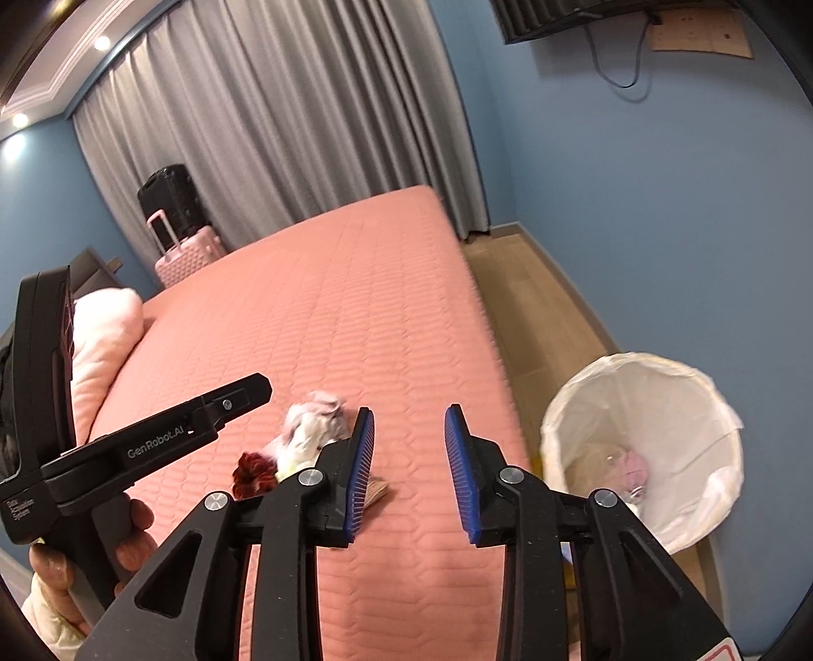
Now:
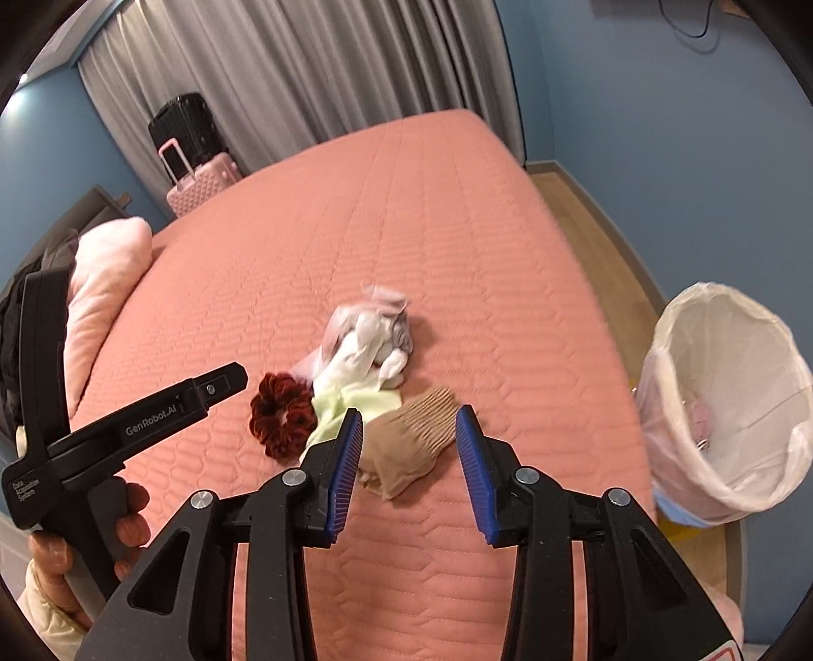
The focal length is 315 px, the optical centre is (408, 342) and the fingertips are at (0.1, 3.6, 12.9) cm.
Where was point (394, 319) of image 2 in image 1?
[331, 415]
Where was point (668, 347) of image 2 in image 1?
[556, 424]
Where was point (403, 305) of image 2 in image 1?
[338, 404]
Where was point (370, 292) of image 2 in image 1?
[313, 396]
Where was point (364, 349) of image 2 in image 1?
[309, 439]
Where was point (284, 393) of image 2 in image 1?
[256, 468]
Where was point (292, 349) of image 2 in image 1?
[263, 432]
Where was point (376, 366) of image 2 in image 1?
[320, 450]
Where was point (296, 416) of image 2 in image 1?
[265, 485]
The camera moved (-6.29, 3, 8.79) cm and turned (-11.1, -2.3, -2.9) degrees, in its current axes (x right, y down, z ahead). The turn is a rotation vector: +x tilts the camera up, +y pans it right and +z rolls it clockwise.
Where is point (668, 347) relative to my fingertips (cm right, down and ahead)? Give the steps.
Same point in image 1: (556, 424)
Lens distortion: too large to triangulate
Depth by eye ≈ 19.5 cm
Right of the camera ≈ 21.7 cm
Down from the camera ≈ 0.4 cm
From the fingertips = (right, down, depth) - fingertips = (21.7, 0.4, 19.5) - (0.1, 3.6, 12.9) = (21.6, -3.2, 6.6) cm
Between the fingers? no
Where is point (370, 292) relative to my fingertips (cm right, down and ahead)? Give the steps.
Same point in image 1: (313, 396)
Lens distortion: too large to triangulate
Depth by eye ≈ 27.1 cm
Right of the camera = (x - centre x) * depth / focal length = (370 - 408) * 27.1 / 315 = -3.3 cm
Down from the camera = (y - centre y) * depth / focal length = (292 - 342) * 27.1 / 315 = -4.3 cm
From the fingertips = (right, down, depth) - fingertips = (-3.3, -4.3, 27.1) - (0.1, 3.6, 12.9) = (-3.4, -7.9, 14.2) cm
Between the fingers? no
